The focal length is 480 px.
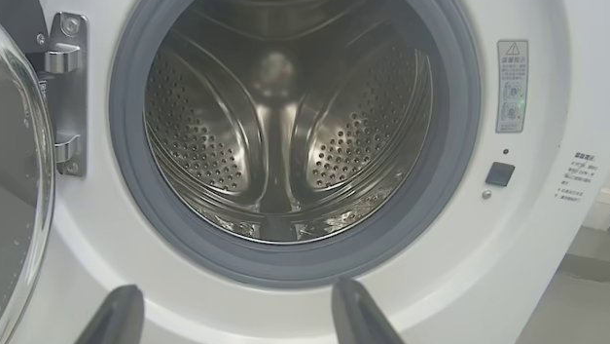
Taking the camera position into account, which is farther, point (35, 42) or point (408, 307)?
point (408, 307)

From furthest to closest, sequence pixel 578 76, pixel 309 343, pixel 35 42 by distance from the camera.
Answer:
pixel 309 343, pixel 578 76, pixel 35 42

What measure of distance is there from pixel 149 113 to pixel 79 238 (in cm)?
14.0

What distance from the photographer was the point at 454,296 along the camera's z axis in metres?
0.486

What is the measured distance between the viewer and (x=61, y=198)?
1.354ft

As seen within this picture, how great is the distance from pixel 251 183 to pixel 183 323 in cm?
16.3

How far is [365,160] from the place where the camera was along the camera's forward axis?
0.456m

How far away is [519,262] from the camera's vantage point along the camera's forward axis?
0.476m

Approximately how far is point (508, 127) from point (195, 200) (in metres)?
0.282

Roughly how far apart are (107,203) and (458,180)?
0.316 meters

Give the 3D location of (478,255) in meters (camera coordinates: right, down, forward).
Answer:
(0.166, 0.082, 0.485)

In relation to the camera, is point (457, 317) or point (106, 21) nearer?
point (106, 21)

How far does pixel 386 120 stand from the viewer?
440mm

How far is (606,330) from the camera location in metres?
1.096

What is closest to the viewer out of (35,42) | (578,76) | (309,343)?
(35,42)

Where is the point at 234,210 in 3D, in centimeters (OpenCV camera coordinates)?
(-6.8, 3.7, 46.0)

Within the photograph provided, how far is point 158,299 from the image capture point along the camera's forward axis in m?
0.469

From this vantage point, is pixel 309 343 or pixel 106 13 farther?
pixel 309 343

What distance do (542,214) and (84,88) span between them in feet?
1.348

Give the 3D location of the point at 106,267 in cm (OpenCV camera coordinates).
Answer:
(-19.1, 9.2, 44.4)

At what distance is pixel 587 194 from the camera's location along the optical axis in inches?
17.93

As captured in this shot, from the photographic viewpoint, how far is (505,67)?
416mm

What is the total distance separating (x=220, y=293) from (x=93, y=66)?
0.246 metres
